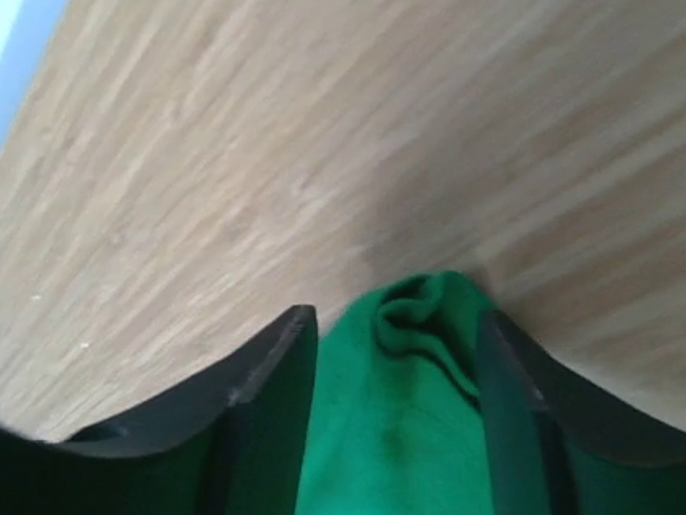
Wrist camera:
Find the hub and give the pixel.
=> Hub not visible.
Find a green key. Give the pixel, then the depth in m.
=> Can't see any green key.
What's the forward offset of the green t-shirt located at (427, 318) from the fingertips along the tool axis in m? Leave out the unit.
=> 0.006
